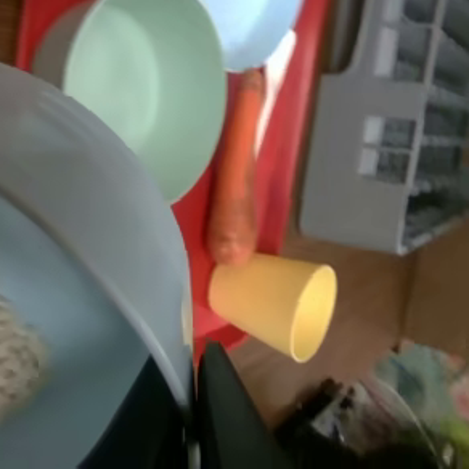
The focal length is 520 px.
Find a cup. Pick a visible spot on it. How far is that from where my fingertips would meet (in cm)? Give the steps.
Where the fingertips would meet: pixel (188, 366), depth ≈ 9.5 cm
Cup: pixel (273, 294), depth ≈ 39.1 cm
Ahead = object depth - fingertip depth = 39.1 - 9.5 = 29.6 cm
Right of the fingertips ≈ 6.1 cm
Down from the fingertips ≈ 5.1 cm
Distance = √(ahead² + right² + down²) = √(29.6² + 6.1² + 5.1²) = 30.6 cm
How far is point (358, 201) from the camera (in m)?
0.51
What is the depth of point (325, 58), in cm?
52.0
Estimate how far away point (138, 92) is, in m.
0.31
